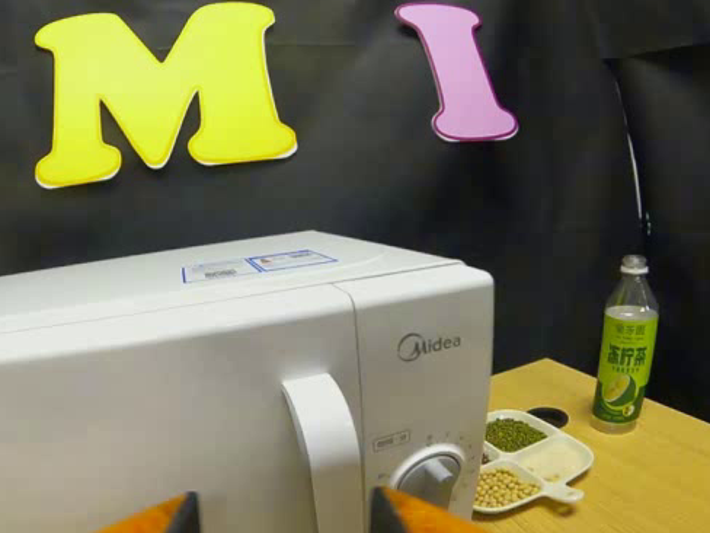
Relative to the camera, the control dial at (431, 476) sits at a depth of 19.8cm.
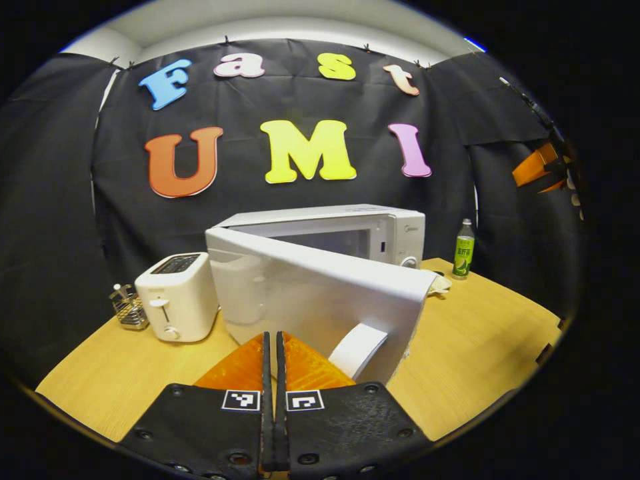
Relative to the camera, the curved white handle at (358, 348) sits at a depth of 11.2cm.
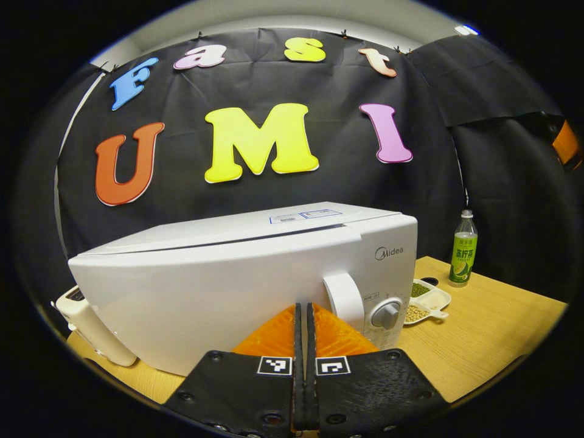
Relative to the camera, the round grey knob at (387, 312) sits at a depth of 15.4cm.
